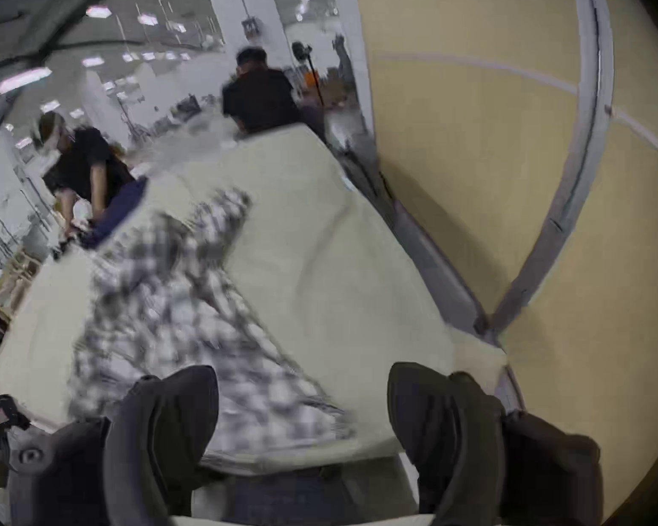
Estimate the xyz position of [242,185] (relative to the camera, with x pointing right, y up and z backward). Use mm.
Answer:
(-257, 233, -665)

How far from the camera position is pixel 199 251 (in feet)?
1.335

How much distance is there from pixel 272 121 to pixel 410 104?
2.717 feet

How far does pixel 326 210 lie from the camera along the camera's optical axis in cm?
49.2

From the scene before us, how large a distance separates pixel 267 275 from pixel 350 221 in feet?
0.603

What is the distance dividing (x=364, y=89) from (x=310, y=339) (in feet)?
6.444

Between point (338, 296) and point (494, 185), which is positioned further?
point (494, 185)

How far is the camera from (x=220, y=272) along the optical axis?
39.7cm

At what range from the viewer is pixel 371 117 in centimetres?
171.5

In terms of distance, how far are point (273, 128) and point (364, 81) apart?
90.8 centimetres

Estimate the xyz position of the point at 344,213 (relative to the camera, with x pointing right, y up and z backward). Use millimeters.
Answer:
(32, 97, -472)

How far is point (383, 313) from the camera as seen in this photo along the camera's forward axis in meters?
0.302

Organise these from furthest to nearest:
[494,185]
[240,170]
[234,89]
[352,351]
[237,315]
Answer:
[234,89]
[240,170]
[494,185]
[237,315]
[352,351]

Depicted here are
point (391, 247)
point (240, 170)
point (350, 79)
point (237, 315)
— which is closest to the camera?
point (237, 315)

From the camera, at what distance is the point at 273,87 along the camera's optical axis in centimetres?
115.1

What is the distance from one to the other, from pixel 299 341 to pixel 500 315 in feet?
2.069

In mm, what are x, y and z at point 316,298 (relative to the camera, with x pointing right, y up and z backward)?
(-17, -50, -336)

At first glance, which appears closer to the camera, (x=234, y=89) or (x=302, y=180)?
(x=302, y=180)

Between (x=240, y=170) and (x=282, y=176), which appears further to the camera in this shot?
(x=240, y=170)

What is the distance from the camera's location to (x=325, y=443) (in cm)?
20.4

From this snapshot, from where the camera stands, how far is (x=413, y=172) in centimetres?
90.1

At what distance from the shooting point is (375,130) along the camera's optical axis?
1.087 metres

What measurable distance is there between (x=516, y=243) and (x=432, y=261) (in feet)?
1.476
